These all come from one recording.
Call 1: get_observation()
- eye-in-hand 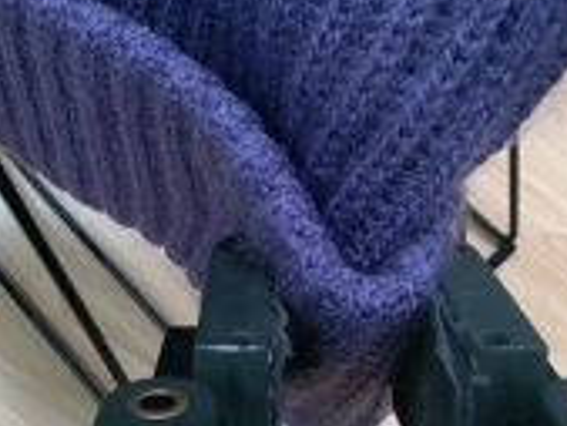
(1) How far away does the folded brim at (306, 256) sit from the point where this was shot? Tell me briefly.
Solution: 7.3 cm.
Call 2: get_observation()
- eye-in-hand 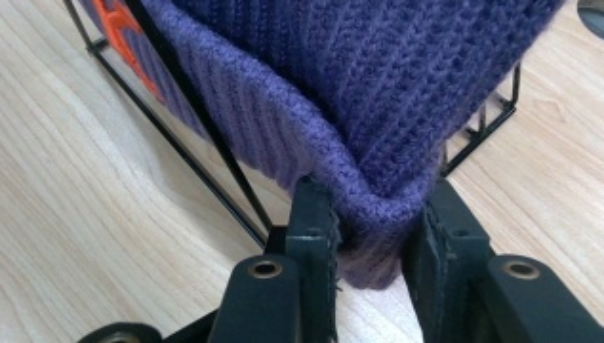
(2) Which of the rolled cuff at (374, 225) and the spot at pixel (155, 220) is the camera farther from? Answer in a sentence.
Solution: It's the spot at pixel (155, 220).
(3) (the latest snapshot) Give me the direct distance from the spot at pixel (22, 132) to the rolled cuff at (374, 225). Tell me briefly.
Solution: Roughly 22.3 cm in a straight line.
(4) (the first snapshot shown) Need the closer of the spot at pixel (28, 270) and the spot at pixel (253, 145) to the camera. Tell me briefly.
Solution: Closer: the spot at pixel (253, 145)
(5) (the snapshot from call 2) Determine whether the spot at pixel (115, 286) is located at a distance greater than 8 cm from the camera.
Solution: Yes
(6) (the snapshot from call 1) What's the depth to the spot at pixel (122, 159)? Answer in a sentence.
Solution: That's 9.3 cm.
